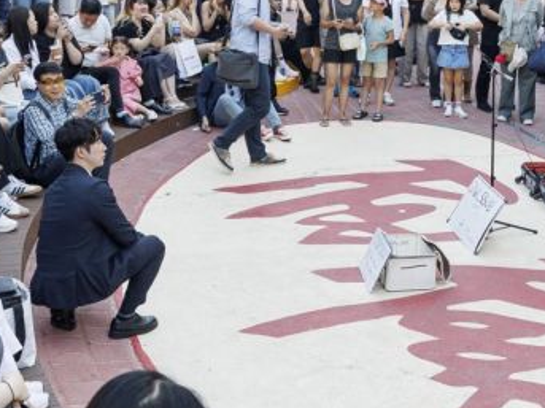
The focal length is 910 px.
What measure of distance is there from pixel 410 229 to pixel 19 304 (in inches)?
142

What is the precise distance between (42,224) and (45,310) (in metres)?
0.76

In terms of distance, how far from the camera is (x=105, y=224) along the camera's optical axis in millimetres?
5014

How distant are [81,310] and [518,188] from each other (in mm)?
4347

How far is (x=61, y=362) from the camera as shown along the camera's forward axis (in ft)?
16.1

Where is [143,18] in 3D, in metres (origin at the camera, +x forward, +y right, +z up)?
(9.90, -1.42, 2.05)

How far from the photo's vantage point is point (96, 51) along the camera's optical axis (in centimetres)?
919

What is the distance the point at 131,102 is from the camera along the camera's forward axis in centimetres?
950

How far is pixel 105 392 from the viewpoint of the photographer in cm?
175

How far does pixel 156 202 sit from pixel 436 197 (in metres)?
2.42

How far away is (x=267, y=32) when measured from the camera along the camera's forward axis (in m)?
8.69

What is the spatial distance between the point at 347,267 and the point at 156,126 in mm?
3989

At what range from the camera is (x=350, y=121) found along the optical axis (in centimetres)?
1061

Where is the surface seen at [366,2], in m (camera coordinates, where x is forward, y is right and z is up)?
(10.22, 1.06, 2.29)

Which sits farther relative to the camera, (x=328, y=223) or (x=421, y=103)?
(x=421, y=103)

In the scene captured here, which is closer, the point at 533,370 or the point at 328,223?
the point at 533,370

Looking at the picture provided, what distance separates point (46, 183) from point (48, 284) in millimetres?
2151

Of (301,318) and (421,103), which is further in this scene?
(421,103)

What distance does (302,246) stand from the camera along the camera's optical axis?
6765 mm

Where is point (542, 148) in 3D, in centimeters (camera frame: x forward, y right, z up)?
(965, 283, 59)

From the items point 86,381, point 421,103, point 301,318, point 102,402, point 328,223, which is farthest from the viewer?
point 421,103

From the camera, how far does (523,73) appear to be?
34.2 feet

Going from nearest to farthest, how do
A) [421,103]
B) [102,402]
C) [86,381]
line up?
[102,402], [86,381], [421,103]
